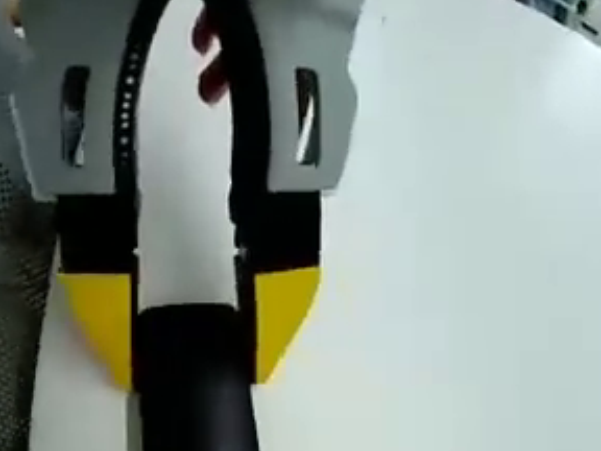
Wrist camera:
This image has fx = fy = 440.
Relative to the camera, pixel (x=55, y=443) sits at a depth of 11.7cm.
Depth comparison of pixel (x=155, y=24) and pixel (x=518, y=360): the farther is pixel (x=518, y=360).
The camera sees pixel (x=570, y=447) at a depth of 16.8cm.
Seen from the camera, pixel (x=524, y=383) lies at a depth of 18.4cm.
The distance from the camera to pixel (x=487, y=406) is 17.1cm.
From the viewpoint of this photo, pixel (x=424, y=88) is 32.0cm away.
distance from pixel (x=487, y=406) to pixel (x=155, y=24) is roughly 19.0cm
